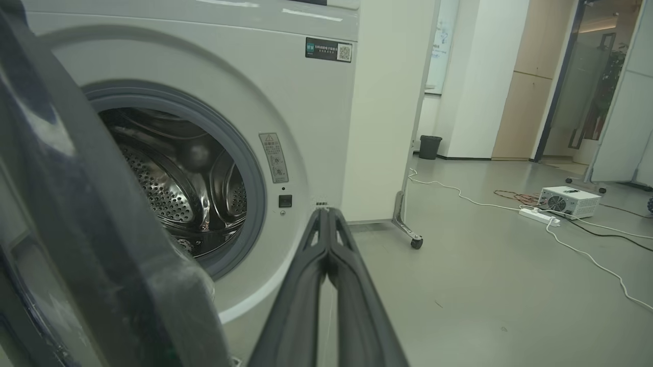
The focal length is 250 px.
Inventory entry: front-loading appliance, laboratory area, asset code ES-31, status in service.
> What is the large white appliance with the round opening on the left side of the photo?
It is a front-loading washing machine.
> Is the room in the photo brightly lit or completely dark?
The room is brightly lit, with light reflecting softly off the floor.
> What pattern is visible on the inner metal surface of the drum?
Rows of small round holes
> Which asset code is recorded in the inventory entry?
The recorded asset code is ES-31.
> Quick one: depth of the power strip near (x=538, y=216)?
About 1.61 meters from the camera.
